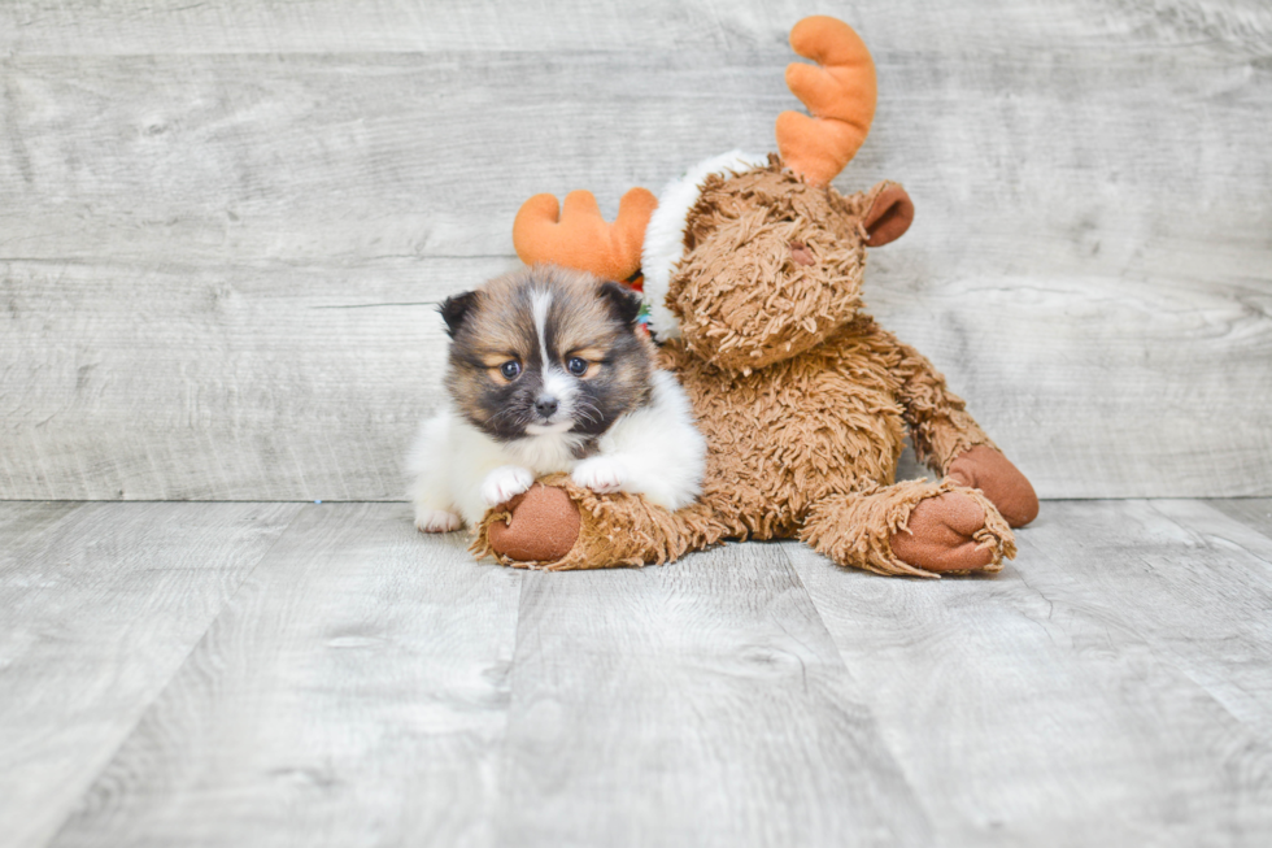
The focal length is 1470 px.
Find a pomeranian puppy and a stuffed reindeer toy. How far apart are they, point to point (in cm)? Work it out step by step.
Pomeranian puppy: pixel (550, 400), depth ≈ 85.9 cm
Stuffed reindeer toy: pixel (778, 360), depth ≈ 94.1 cm
Gap across the image ≈ 14.3 cm
Depth gap = 94.1 - 85.9 = 8.2 cm
Total distance = sqrt(gap across the image^2 + depth gap^2) = sqrt(14.3^2 + 8.2^2) = 16.5 cm
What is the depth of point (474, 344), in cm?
88.5
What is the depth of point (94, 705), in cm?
72.0
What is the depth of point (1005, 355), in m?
1.083
